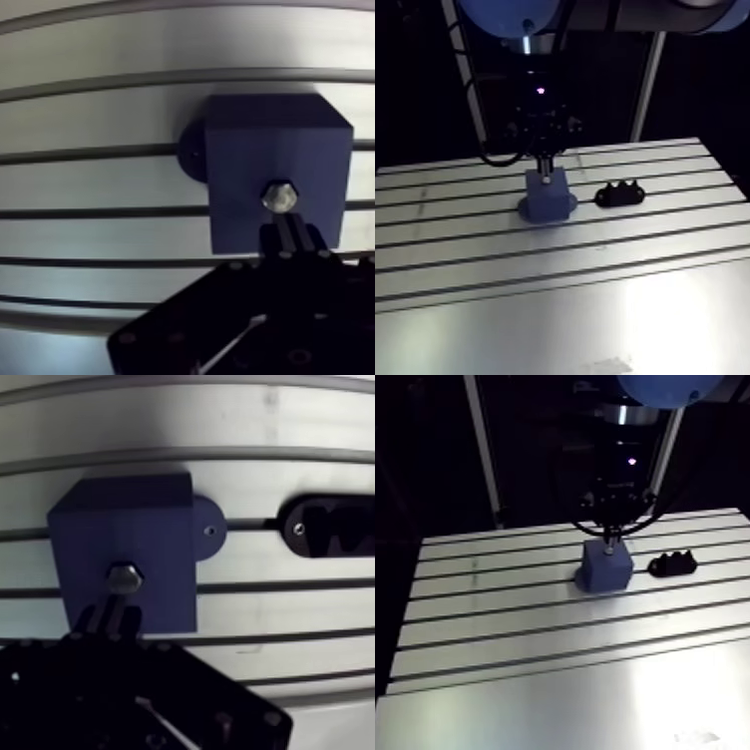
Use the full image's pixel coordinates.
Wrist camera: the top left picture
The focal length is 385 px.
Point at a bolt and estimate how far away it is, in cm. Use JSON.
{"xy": [279, 196], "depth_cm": 19.2}
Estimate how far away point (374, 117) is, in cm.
25.0
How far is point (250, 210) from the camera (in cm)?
20.3
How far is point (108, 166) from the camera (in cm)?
26.8
